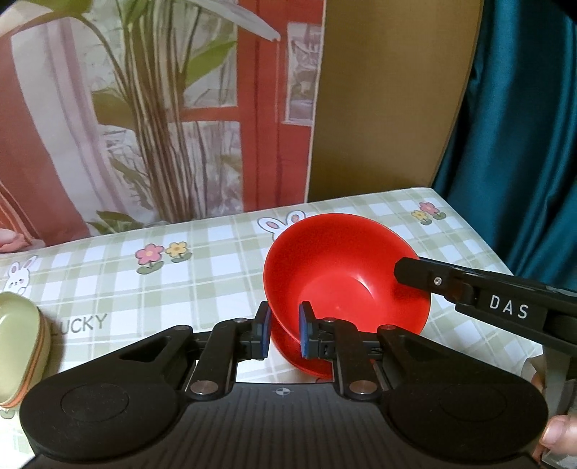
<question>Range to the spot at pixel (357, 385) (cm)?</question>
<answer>The camera is 6.0 centimeters from the spot at pixel (357, 385).</answer>
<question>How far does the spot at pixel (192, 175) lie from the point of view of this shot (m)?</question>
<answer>The spot at pixel (192, 175) sits about 0.390 meters away.</answer>
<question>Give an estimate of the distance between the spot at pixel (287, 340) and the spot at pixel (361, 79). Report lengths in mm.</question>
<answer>I'd say 434 millimeters.</answer>
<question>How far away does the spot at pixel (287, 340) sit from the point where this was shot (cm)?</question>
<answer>Maybe 15.8 centimeters.</answer>
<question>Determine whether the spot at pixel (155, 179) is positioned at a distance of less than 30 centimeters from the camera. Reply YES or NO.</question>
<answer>NO</answer>
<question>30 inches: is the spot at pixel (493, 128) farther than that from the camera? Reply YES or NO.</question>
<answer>NO</answer>
